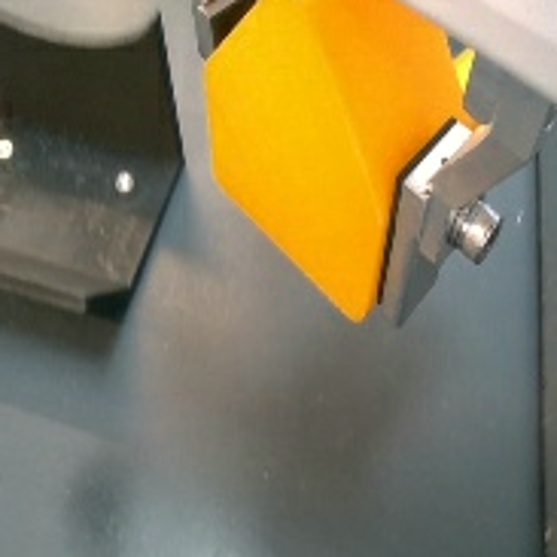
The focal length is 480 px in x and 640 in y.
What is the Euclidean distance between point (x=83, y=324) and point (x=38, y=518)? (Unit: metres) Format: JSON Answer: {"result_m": 0.07}
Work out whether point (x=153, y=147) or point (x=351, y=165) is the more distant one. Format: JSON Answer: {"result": "point (x=153, y=147)"}
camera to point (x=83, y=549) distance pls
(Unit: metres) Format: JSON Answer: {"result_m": 0.20}
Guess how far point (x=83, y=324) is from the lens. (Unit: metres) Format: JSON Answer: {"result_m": 0.24}
